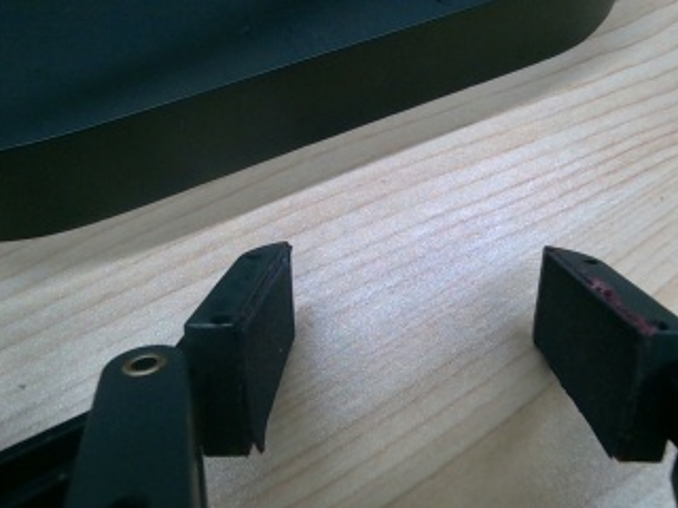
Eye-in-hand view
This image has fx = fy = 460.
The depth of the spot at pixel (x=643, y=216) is 11.9 cm.
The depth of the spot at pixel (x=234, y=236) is 12.2 cm.
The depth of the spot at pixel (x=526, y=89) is 14.6 cm.
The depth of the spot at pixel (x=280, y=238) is 12.1 cm.
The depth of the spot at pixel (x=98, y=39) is 16.4 cm.
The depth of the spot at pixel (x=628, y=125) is 13.6 cm.
